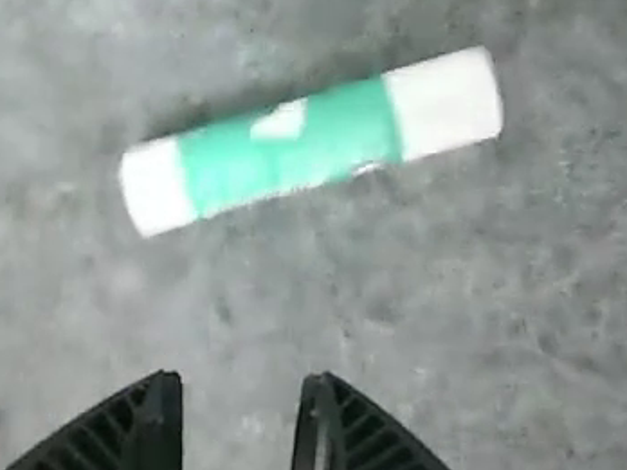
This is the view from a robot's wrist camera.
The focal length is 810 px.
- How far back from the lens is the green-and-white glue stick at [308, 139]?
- 0.17 m
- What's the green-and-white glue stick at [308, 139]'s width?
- 0.02 m
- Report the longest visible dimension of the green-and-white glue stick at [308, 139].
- 0.08 m
